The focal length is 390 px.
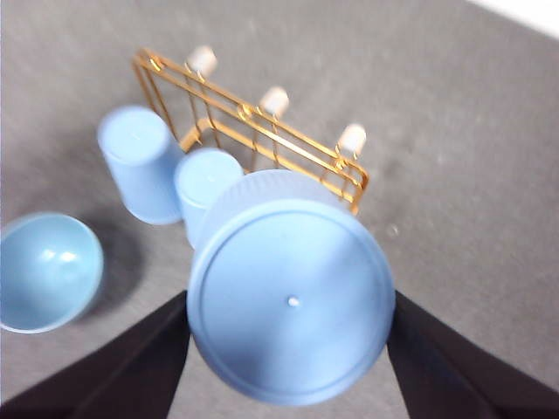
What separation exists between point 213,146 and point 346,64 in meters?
0.223

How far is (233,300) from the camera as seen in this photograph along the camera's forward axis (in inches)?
3.99

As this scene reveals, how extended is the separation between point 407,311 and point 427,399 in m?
0.021

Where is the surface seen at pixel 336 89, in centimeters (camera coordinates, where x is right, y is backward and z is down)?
(6.9, -54.4, -16.4)

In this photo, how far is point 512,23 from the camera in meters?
0.587

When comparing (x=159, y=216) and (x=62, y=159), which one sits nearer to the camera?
(x=159, y=216)

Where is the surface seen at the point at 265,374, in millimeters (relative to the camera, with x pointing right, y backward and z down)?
(-5, -105, 44)

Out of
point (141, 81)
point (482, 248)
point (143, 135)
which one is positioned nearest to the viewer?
point (143, 135)

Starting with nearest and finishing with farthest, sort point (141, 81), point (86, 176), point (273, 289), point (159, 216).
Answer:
point (273, 289) → point (141, 81) → point (159, 216) → point (86, 176)

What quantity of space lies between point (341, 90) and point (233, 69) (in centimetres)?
15.3

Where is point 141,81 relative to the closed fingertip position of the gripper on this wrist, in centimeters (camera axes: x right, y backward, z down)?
(-13.6, -24.7, -14.8)

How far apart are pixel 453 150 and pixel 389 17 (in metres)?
0.234

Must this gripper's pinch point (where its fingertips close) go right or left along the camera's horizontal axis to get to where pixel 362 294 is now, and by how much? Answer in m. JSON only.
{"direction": "right", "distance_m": 0.019}

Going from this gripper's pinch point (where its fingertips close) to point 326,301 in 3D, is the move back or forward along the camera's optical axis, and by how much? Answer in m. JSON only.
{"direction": "back", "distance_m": 0.019}

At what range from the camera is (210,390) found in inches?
16.08

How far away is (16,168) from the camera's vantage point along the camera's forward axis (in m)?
0.500

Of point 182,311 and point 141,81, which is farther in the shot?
point 141,81

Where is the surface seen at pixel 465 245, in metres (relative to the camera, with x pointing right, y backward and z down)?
(0.209, -0.463, 0.044)

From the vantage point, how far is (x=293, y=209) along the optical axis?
0.321 feet

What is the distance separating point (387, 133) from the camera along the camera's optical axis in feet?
1.702

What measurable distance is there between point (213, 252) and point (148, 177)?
0.278 m

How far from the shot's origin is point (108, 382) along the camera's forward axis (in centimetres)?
7.5

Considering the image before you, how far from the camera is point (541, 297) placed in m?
0.440

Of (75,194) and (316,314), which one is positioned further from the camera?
(75,194)

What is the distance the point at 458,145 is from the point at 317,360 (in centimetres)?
47.6

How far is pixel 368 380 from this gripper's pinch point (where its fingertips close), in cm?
33.5

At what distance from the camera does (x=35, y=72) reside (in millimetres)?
553
